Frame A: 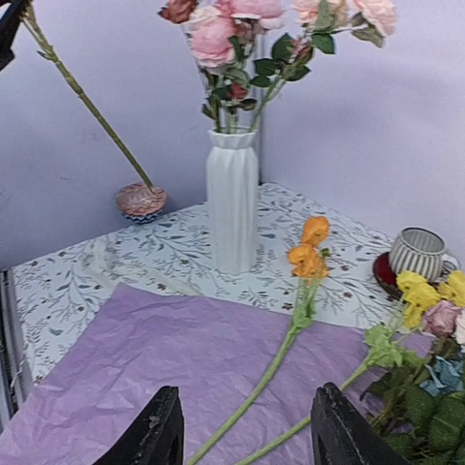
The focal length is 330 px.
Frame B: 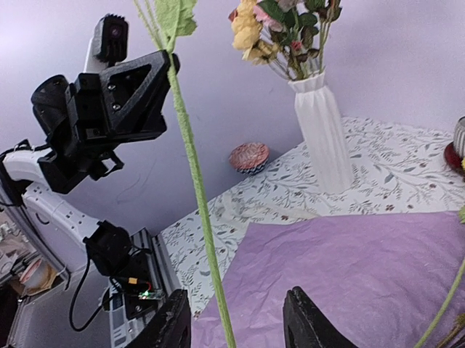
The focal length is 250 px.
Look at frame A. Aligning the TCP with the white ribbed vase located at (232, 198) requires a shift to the left.
